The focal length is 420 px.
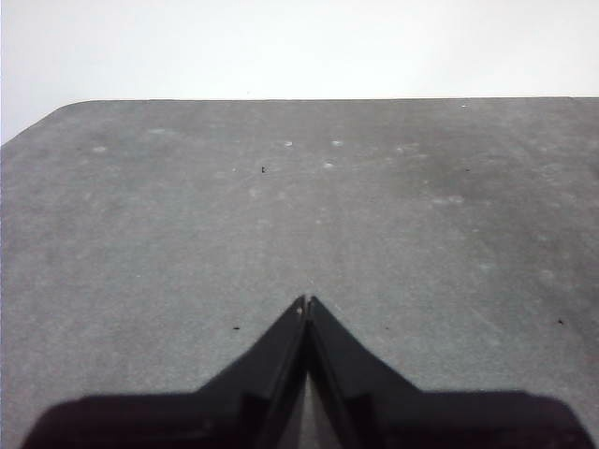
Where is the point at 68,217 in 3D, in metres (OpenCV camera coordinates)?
(-0.219, -0.007, 0.394)

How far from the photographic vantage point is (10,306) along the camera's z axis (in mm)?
296

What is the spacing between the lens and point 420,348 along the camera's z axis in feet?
0.874

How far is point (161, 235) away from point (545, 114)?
1.940ft

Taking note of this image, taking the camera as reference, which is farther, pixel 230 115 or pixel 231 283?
pixel 230 115

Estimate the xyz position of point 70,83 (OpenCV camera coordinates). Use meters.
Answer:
(-0.381, -0.229, 0.690)

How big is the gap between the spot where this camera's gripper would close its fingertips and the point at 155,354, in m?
0.167

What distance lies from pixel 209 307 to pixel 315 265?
8.9 cm

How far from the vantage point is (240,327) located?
0.280m

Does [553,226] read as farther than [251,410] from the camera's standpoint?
Yes

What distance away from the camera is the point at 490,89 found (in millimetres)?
719

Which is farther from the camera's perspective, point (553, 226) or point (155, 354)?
point (553, 226)

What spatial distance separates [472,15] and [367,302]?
0.560m

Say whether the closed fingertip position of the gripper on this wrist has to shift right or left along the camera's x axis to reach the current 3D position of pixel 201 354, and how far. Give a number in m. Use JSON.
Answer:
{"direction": "left", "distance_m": 0.064}

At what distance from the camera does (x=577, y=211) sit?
1.344 ft

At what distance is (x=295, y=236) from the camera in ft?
1.217

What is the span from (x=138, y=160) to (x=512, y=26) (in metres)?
0.593

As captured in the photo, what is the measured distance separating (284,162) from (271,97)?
25.6cm

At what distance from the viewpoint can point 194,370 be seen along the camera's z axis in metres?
0.251

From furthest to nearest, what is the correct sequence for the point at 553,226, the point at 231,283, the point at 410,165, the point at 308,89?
the point at 308,89 → the point at 410,165 → the point at 553,226 → the point at 231,283

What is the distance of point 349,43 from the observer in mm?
673

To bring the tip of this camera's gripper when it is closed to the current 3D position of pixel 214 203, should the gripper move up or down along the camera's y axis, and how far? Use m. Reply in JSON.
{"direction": "up", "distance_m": 0.048}

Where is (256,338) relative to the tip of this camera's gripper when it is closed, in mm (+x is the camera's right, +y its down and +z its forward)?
(-32, 46, 140)

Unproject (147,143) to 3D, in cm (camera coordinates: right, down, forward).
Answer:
(-20.4, -10.5, 54.8)

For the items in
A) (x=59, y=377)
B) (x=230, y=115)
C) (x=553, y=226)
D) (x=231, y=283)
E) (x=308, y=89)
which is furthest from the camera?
(x=308, y=89)

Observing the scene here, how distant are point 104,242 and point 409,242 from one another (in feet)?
0.849

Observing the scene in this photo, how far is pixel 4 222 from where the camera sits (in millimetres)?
387
